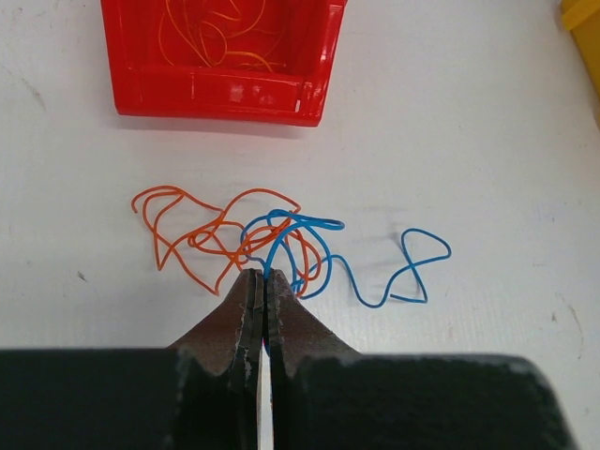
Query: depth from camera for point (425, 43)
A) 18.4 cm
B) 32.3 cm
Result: B
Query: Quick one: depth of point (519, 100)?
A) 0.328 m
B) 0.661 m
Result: A
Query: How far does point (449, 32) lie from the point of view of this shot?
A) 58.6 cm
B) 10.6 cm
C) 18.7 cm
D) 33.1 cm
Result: D
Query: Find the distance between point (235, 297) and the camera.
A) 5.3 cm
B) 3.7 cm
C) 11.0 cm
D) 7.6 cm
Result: C
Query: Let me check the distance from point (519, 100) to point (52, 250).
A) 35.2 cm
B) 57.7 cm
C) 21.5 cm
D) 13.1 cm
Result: A
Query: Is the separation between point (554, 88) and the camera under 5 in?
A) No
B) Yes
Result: A
